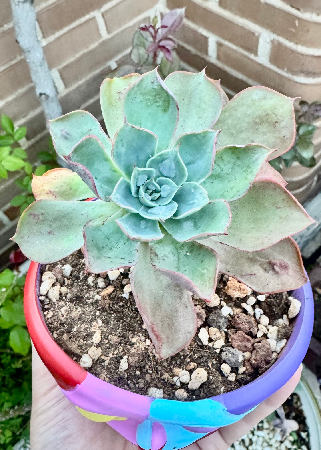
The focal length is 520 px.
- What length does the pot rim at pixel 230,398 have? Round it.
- 15 cm
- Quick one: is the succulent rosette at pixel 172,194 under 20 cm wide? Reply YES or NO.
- YES
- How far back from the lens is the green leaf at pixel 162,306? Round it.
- 27 cm
